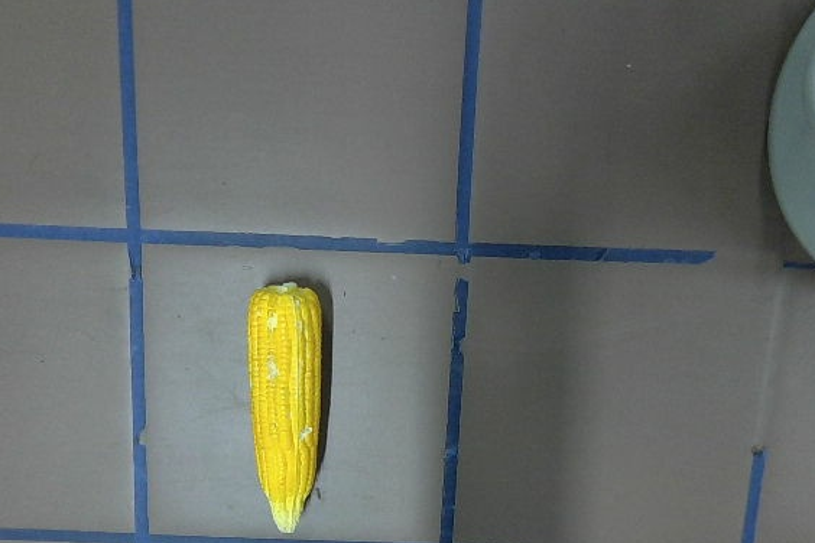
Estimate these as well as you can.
Can you estimate how wide the corn @ <285, 318> actually is?
a) 47 mm
b) 15 mm
c) 32 mm
d) 22 mm
Answer:
a) 47 mm
Please, the length of the corn @ <285, 318>?
a) 256 mm
b) 183 mm
Answer:
b) 183 mm
